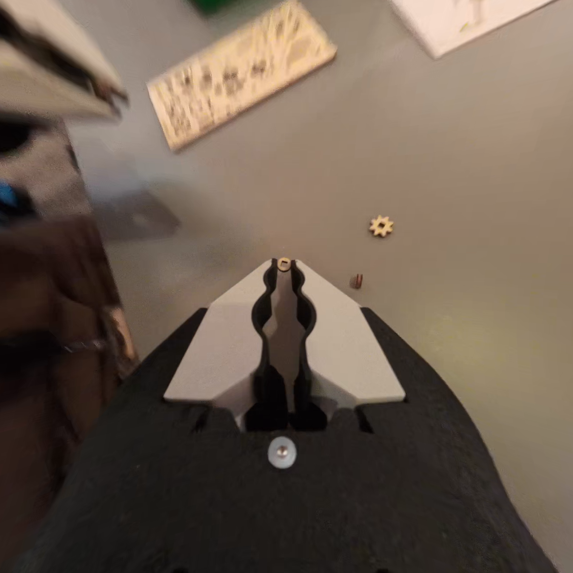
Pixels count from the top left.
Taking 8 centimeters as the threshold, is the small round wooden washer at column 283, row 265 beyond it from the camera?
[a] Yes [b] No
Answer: a
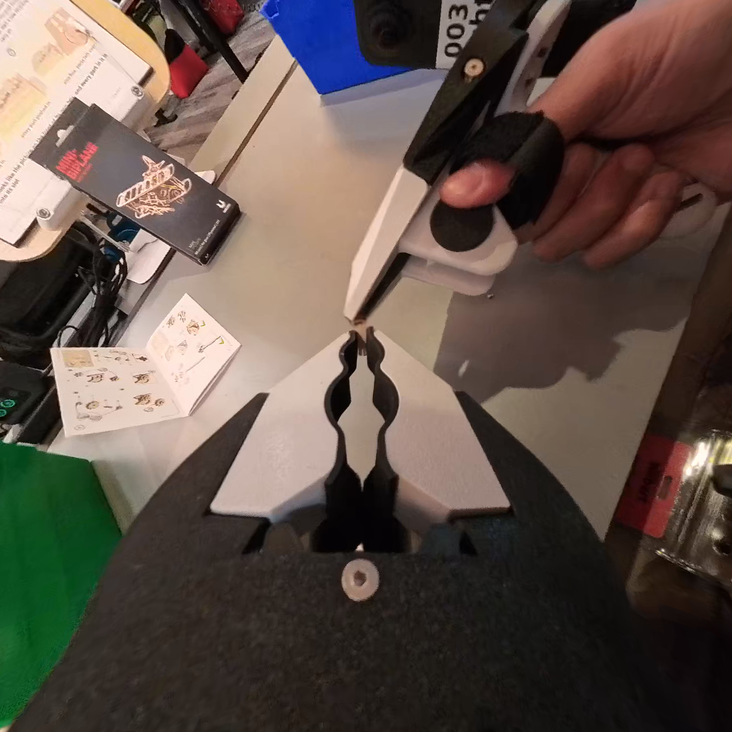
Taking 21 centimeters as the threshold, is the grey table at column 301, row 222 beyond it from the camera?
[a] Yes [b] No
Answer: a
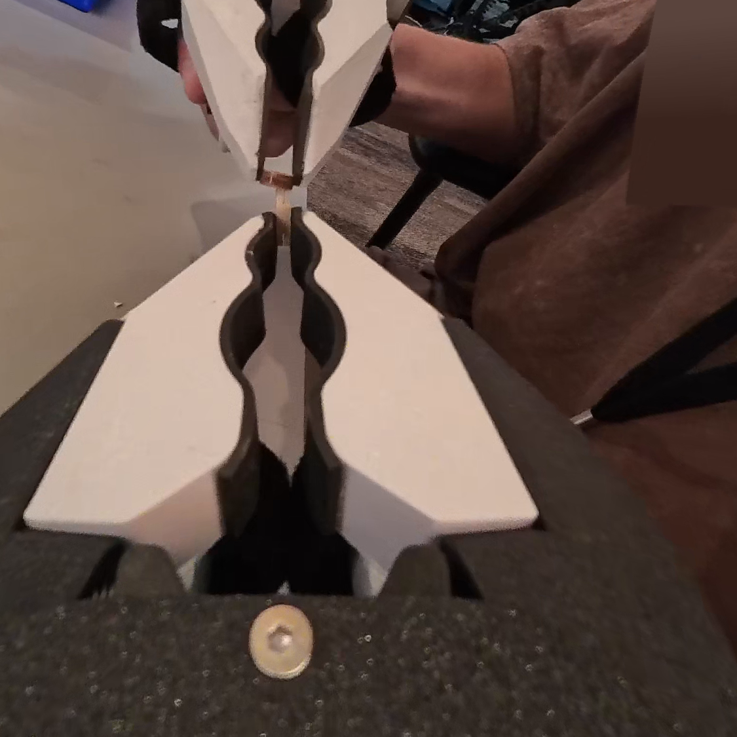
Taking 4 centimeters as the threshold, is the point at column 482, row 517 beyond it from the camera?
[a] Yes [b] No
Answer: a
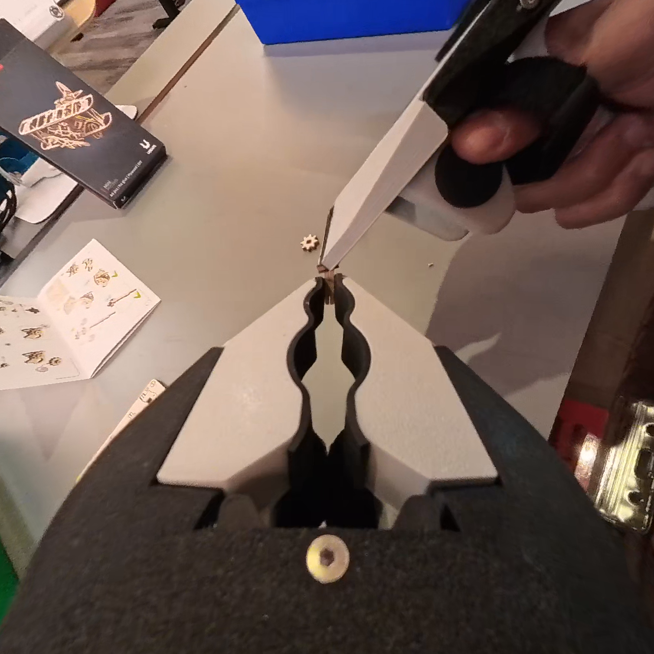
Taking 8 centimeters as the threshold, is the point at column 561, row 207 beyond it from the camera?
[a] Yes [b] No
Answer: a
